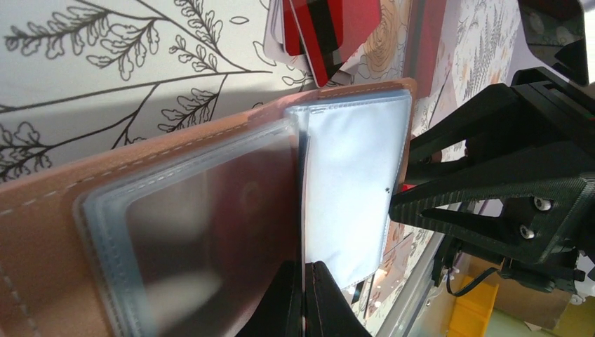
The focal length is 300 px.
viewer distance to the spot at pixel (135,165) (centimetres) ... 7
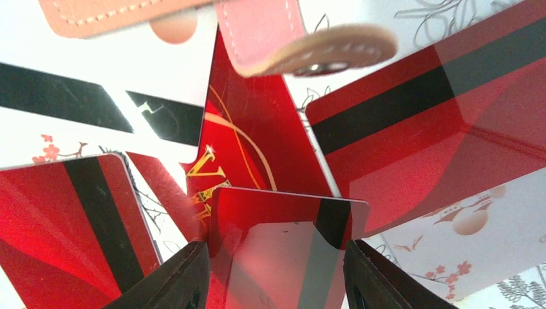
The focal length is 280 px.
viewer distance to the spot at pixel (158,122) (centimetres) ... 8
